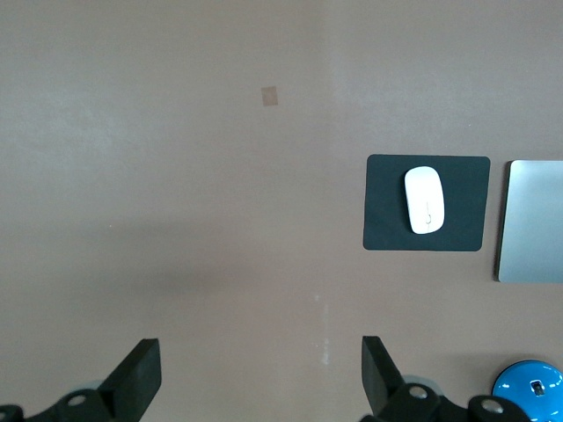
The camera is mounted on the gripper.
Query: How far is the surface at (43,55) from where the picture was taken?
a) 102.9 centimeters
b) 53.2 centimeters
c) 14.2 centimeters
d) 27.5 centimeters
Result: b
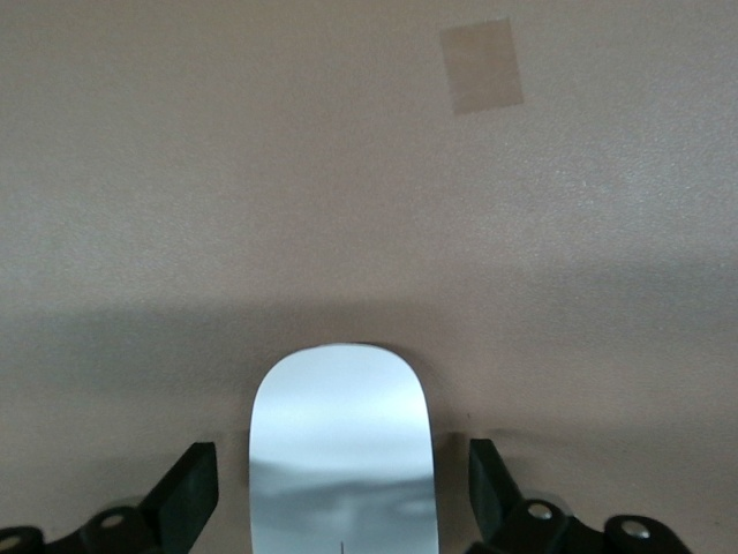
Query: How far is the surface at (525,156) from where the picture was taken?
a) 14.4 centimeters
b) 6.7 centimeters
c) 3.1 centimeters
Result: a
